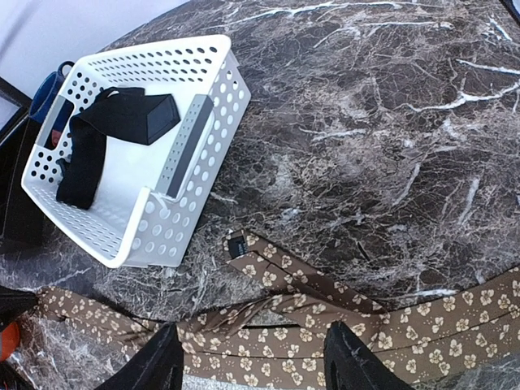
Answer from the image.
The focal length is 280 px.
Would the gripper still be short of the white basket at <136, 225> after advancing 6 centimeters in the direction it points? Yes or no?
Yes
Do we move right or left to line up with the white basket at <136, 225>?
Left, as far as I can tell.
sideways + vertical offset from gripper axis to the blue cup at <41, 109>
Shift 32.8 centimeters to the left and 6.5 centimeters up.
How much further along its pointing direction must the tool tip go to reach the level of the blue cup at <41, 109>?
29.2 centimeters along the approach axis.
